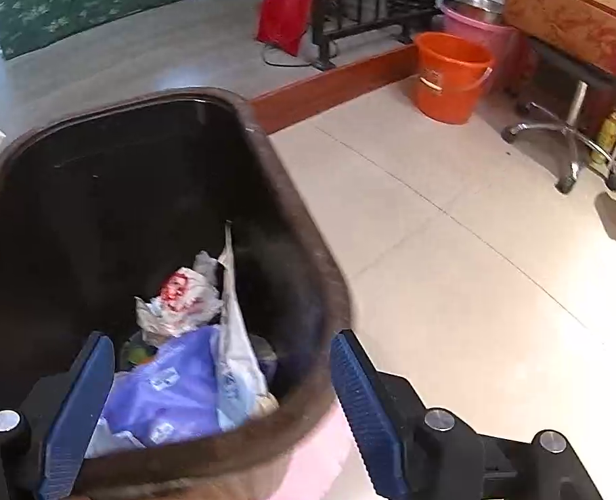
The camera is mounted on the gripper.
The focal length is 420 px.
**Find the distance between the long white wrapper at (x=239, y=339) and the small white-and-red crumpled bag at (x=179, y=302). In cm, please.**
7.9 centimeters

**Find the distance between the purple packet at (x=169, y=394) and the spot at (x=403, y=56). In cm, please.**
163.8 centimeters

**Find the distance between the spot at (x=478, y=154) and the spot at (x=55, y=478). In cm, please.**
145.0 centimeters

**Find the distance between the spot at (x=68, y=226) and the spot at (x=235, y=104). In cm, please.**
19.6 centimeters

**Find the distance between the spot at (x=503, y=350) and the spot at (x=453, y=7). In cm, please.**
139.0 centimeters

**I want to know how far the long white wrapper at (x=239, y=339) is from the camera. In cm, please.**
35.6 centimeters

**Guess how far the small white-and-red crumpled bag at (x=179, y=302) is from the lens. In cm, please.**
39.1 centimeters

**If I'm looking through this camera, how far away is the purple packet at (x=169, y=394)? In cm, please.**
32.7 centimeters

